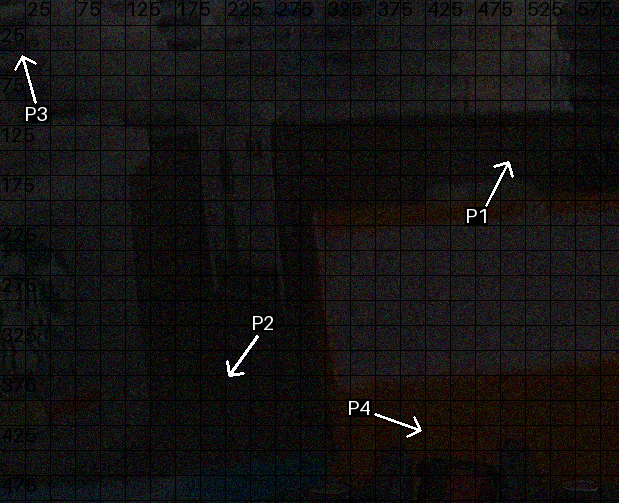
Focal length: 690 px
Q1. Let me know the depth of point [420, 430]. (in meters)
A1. Approx. 0.258 m

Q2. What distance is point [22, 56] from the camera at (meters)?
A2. Approx. 0.538 m

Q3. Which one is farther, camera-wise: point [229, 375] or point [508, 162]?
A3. Point [508, 162]

